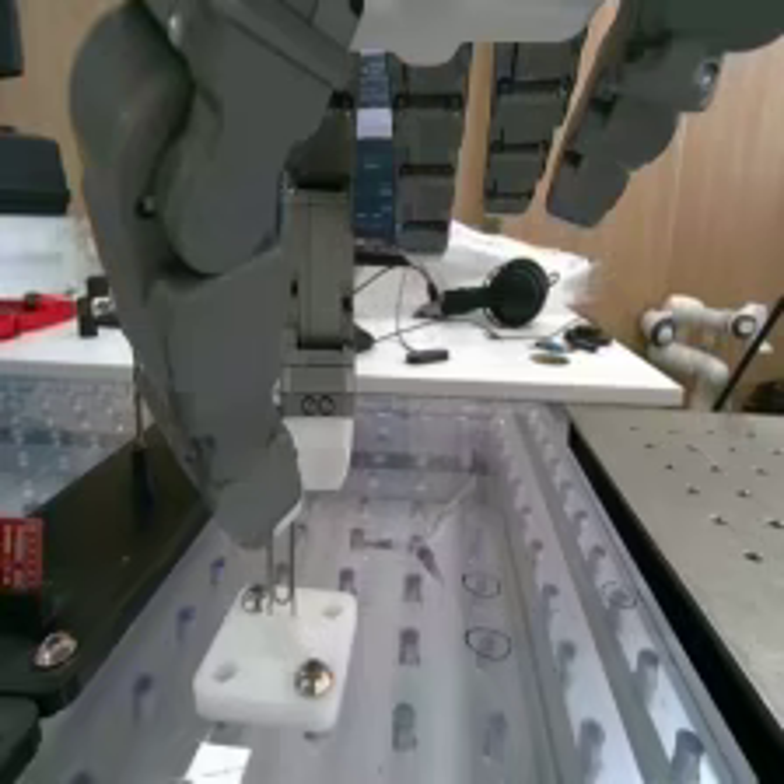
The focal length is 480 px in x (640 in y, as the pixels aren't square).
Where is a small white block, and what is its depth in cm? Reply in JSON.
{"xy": [281, 649], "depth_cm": 13.9}
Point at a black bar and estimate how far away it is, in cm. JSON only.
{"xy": [113, 544], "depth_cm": 18.0}
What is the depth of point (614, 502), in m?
0.247
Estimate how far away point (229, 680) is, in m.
0.129
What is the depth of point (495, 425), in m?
0.315
